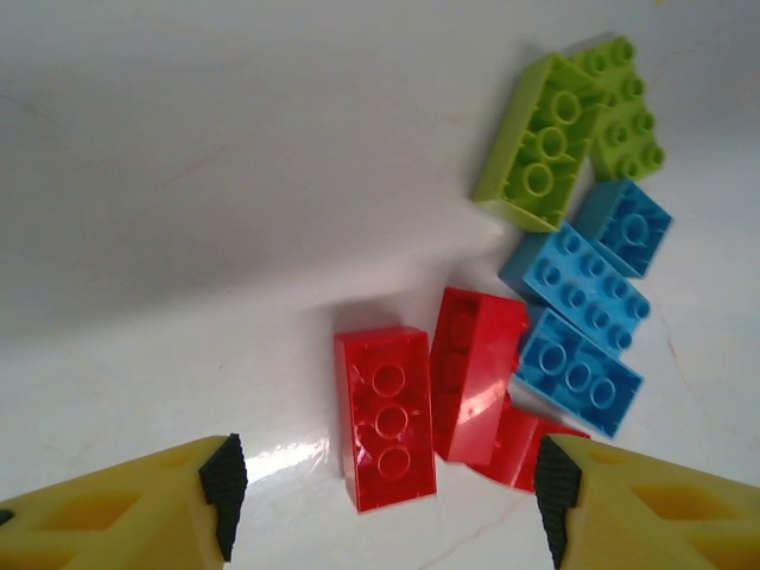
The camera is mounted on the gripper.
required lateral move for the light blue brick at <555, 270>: right
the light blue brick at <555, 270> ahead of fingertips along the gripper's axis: 105 millimeters
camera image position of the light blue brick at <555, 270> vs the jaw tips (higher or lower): higher
